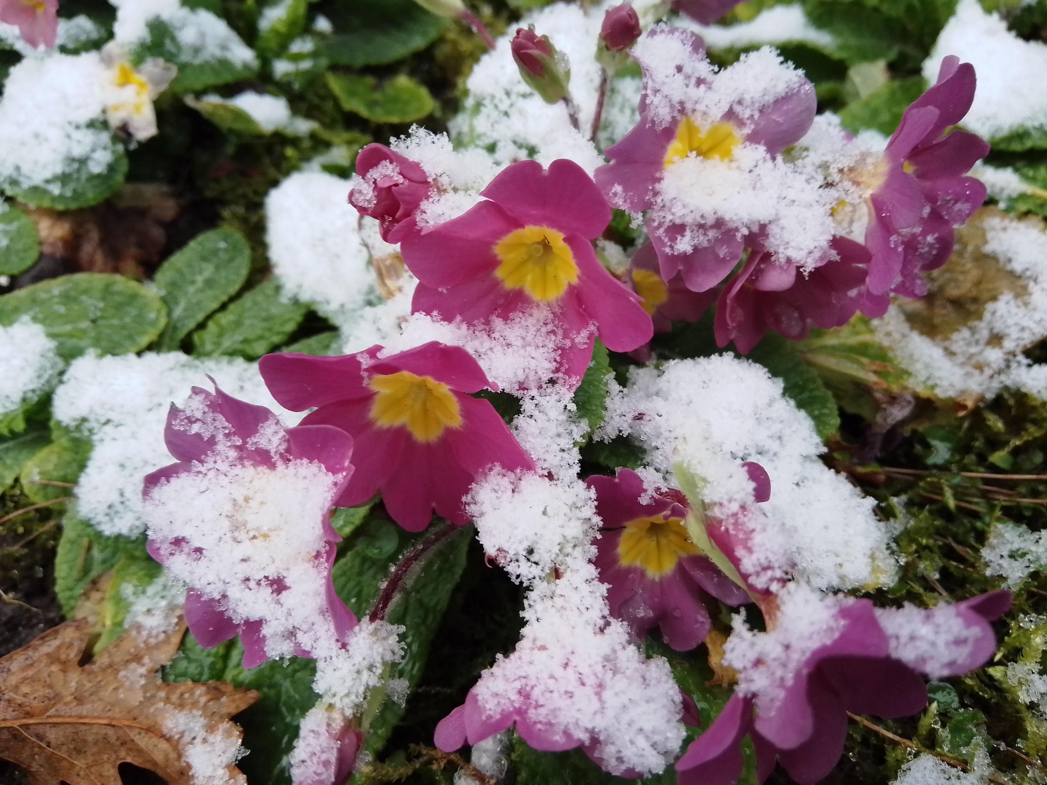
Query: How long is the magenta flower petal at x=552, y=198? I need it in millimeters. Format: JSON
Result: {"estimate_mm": 14}
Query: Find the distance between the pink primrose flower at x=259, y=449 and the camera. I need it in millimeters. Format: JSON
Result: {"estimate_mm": 117}
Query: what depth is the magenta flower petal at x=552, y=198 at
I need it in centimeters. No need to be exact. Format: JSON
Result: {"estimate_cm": 11}
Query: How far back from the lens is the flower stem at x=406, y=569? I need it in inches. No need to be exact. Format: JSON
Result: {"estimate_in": 5}
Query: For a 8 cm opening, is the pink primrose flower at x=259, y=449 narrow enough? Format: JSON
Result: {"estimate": true}
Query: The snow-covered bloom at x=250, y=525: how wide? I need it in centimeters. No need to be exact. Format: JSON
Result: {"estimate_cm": 3}
